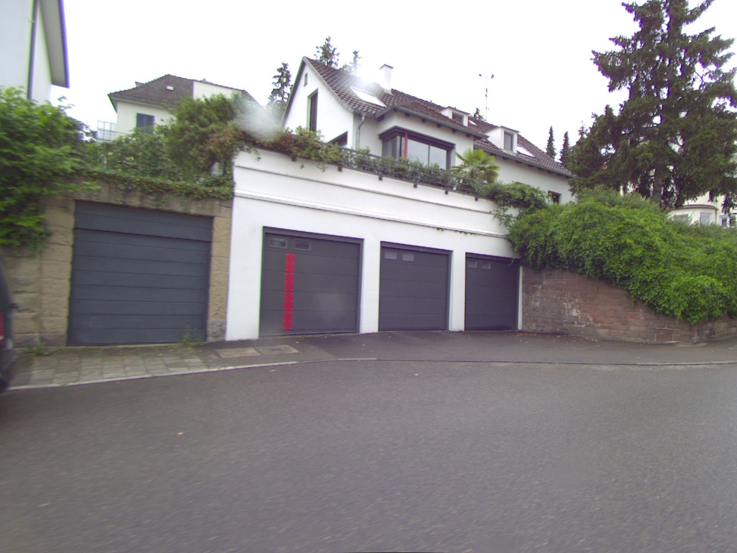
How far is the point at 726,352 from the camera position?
347 inches

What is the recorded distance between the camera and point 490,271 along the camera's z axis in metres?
14.8

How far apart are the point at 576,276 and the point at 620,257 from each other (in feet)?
5.83

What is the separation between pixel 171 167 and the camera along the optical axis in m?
10.2

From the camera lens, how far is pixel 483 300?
14733mm

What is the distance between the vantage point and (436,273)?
538 inches

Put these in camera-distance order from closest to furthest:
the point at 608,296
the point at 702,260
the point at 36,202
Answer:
1. the point at 36,202
2. the point at 702,260
3. the point at 608,296

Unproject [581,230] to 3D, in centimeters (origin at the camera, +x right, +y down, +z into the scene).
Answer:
(599, -123, 1237)

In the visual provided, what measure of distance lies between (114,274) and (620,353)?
10.2m

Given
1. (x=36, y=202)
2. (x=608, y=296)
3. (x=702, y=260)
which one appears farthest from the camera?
(x=608, y=296)

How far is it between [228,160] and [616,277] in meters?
10.5

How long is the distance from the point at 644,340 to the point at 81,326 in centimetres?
1239

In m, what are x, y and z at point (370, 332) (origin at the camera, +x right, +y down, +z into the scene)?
(0.06, 1.39, 11.78)

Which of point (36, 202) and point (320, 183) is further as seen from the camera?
point (320, 183)

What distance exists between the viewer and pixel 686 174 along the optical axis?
1735 cm

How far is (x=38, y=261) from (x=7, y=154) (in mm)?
1809

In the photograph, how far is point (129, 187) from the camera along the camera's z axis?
9.41 meters

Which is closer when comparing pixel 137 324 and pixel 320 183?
pixel 137 324

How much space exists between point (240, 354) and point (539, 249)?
31.5ft

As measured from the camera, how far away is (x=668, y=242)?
12059 millimetres

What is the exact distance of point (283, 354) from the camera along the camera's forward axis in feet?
28.2

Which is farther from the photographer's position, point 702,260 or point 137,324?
point 702,260

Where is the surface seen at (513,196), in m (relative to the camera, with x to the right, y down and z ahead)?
(5.08, -2.69, 15.59)
